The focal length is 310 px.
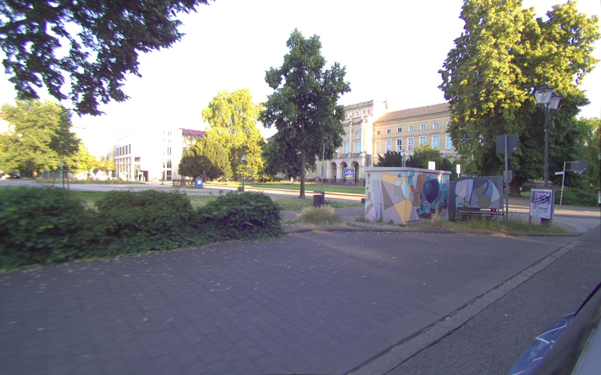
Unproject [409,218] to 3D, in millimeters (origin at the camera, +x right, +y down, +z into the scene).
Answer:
(3414, 1012, 9388)

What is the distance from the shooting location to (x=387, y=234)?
314 inches

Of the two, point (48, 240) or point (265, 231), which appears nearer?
point (48, 240)

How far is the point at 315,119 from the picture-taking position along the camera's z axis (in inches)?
700

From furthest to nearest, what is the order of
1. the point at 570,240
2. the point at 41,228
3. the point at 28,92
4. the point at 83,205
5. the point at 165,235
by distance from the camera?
1. the point at 28,92
2. the point at 570,240
3. the point at 165,235
4. the point at 83,205
5. the point at 41,228

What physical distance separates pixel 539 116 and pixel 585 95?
3943 mm

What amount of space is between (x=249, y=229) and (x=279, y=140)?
10663 millimetres

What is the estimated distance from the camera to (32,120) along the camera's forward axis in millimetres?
69141

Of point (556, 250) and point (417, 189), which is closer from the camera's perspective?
point (556, 250)

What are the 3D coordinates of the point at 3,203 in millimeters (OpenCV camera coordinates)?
(-4306, 278, 4573)

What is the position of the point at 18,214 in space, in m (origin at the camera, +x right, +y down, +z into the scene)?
(-4.04, 0.43, 4.52)

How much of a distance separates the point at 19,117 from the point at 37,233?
81.1 metres

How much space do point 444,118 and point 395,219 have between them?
74.0 metres

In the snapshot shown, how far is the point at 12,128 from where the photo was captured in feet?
224

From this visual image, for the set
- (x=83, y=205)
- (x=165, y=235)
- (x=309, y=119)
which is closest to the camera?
(x=83, y=205)

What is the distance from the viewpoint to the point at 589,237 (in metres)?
8.63

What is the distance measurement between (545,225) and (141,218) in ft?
36.6

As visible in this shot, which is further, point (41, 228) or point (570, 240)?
point (570, 240)

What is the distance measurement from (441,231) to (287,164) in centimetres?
1131

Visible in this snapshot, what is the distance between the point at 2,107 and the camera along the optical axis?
64.8m

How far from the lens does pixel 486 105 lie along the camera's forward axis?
31.5 meters

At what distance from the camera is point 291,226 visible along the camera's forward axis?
27.5 feet

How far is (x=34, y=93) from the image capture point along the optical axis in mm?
10330
